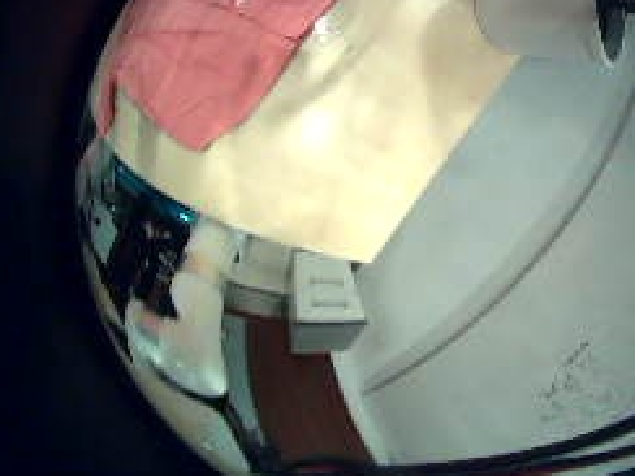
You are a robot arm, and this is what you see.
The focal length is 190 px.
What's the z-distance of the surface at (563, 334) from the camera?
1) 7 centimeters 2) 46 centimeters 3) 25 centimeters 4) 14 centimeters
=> 3
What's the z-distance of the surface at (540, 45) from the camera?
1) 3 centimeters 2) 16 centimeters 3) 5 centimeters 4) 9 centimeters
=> 3
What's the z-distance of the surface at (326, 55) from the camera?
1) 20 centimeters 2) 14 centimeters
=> 1
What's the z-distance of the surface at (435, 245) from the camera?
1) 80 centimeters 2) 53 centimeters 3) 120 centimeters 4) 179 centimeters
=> 1
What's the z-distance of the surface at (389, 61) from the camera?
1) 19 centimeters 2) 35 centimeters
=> 1
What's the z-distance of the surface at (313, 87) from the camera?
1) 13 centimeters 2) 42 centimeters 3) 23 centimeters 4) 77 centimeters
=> 3
